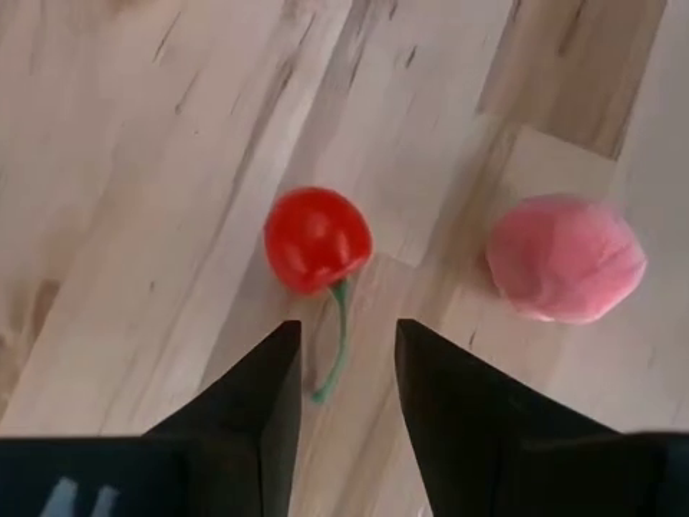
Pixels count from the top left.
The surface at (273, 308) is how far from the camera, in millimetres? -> 121 millimetres
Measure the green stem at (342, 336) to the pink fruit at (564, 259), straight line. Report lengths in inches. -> 2.2 inches
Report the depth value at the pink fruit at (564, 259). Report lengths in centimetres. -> 10.6 centimetres
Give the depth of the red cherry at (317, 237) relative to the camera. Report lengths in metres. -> 0.109 metres
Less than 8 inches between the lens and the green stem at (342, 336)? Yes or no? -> Yes
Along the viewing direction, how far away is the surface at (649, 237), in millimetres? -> 136 millimetres
